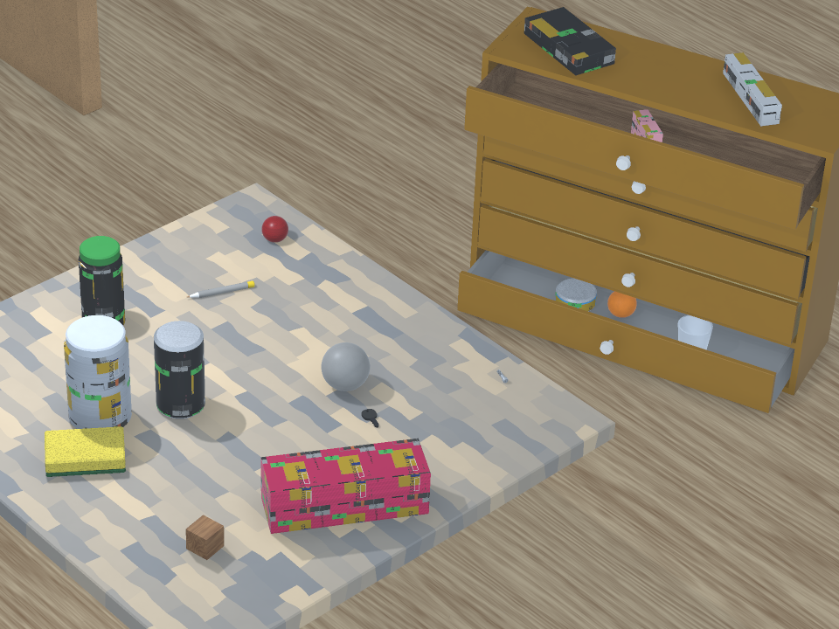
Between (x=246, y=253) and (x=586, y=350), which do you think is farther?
(x=586, y=350)

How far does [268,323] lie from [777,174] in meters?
1.512

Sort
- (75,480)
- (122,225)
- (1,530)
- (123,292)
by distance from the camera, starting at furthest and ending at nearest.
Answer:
(122,225), (1,530), (123,292), (75,480)

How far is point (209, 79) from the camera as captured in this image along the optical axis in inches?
223.59

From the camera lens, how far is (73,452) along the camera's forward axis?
3131mm

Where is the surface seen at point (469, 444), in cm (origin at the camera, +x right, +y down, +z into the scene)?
(6.7, 17.3, 321.1)

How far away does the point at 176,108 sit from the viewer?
219.28 inches

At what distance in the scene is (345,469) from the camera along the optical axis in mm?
3053

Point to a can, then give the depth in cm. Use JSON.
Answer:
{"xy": [179, 369], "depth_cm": 317.6}

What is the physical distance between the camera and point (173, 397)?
10.515 feet

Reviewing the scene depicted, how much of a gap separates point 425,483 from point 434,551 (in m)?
1.352

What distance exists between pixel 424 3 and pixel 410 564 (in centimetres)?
204.5

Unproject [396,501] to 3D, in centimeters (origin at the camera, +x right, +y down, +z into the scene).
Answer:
(-3.0, 23.8, 306.9)

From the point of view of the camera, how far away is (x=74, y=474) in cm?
313.0

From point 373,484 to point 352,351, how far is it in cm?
27.2

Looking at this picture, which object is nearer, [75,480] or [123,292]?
[75,480]

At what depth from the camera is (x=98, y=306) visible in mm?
3335

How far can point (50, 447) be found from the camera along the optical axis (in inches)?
123.48
